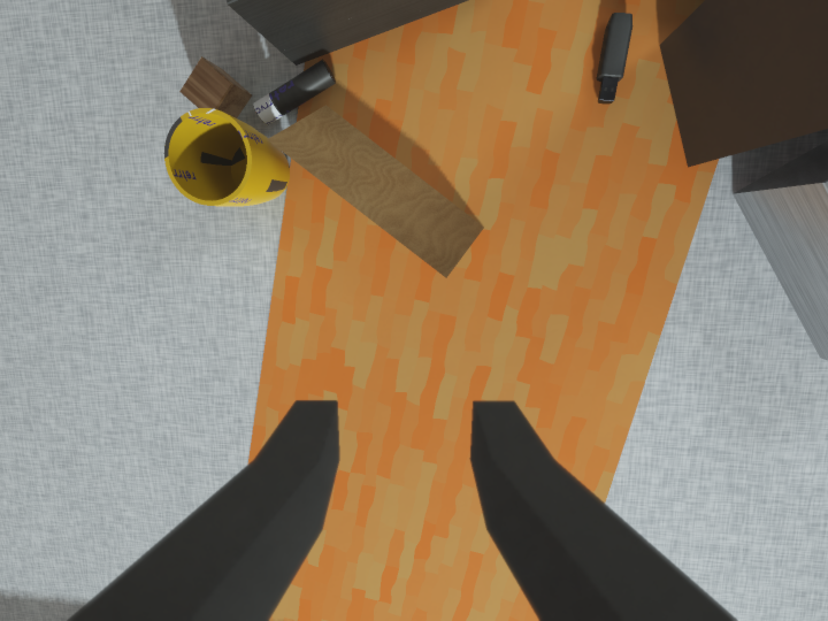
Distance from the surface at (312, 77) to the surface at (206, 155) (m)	0.076 m
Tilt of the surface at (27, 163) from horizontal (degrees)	0 degrees
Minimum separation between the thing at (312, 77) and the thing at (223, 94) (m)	0.008 m
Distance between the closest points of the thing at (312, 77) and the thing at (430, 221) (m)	0.007 m
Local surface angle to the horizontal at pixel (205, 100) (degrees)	0 degrees
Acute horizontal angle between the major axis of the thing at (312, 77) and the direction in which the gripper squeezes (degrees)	27 degrees
